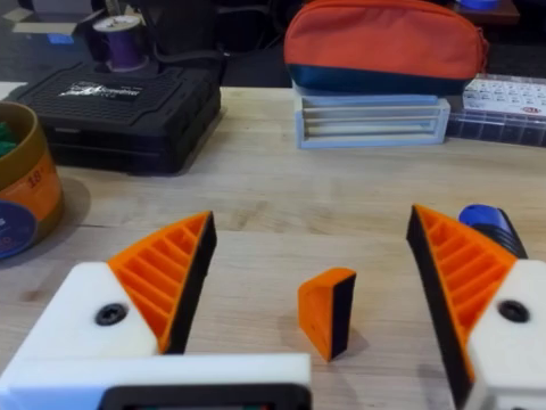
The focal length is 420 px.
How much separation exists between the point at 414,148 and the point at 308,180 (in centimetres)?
14.5

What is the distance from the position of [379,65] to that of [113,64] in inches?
119.77

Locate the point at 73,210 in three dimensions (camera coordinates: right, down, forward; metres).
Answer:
(-0.205, 0.005, 0.447)

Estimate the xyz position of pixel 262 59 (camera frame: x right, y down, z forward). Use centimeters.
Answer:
(-4.1, -56.8, 162.6)

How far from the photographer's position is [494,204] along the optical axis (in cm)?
41.7

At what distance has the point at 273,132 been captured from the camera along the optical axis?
0.55 meters

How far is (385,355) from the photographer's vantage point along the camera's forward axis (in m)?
0.30

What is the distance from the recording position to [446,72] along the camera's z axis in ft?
1.53

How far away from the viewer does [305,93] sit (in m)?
0.51

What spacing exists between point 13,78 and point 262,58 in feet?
7.58

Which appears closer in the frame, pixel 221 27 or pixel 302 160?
pixel 302 160

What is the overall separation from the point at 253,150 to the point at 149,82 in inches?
6.18

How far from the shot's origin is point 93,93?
0.51 m

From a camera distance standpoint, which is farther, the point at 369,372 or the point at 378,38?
the point at 378,38

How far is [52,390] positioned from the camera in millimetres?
99

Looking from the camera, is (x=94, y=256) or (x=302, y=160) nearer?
(x=94, y=256)

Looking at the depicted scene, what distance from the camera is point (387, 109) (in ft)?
1.59
